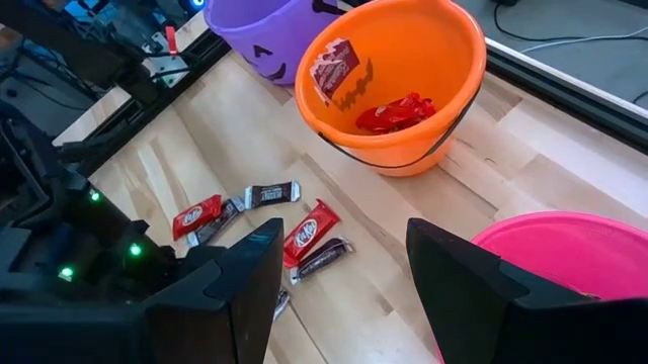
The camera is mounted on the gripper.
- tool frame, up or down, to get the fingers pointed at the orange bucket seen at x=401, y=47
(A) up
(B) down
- (A)
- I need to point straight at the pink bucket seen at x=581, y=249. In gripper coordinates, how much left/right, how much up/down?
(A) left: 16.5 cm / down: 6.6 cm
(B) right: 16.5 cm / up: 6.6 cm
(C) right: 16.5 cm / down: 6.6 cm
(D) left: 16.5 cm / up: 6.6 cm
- (C)
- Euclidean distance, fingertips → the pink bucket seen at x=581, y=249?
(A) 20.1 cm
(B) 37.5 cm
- (A)
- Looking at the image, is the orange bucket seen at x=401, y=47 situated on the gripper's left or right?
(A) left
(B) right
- (B)
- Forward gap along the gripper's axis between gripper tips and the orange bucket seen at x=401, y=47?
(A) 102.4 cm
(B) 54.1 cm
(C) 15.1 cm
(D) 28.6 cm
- (D)
